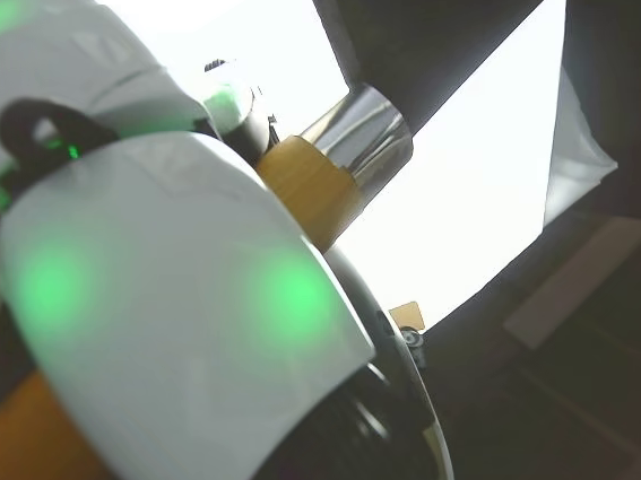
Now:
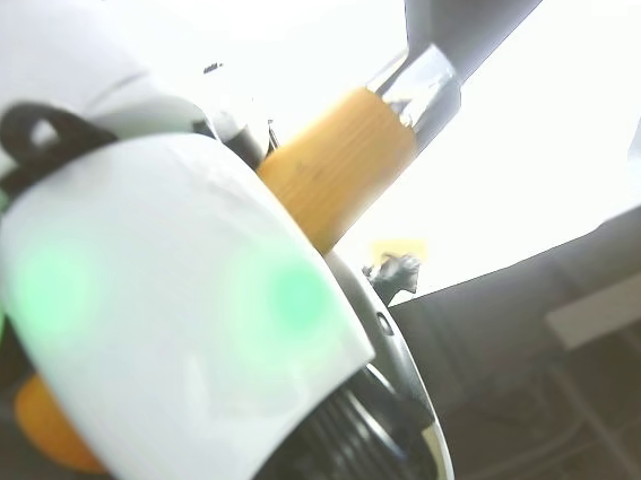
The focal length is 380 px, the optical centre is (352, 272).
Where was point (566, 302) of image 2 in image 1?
[517, 306]
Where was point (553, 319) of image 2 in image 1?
[509, 324]
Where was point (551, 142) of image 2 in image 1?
[487, 167]
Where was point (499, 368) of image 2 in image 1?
[478, 390]
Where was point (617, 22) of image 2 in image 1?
[518, 46]
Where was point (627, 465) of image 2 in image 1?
[626, 444]
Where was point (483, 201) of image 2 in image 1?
[438, 240]
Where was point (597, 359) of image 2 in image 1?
[562, 351]
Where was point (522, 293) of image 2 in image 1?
[475, 309]
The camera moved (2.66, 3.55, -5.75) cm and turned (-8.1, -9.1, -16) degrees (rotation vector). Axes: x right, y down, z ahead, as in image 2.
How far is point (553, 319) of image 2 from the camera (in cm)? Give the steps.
In image 1: (509, 324)
Lens distortion: small
Corrected for the turn = (509, 324) rotated by (8.1, 9.1, 16) degrees = (566, 325)
Parallax in x = 566 - 553 = 13 px
Pixels from centre = 566 - 352 = 214 px
Depth = (focal length * move right - pixels from centre * move ahead) / parallax = (380 * 2.66 - 214 * (-5.75)) / 13 = (1010.8 - (-1230.5)) / 13 = 2241.3 / 13 = 172.4 cm
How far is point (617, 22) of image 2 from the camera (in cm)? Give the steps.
In image 1: (518, 46)
Lens distortion: too large to triangulate
Estimated depth ~ 38.2 cm
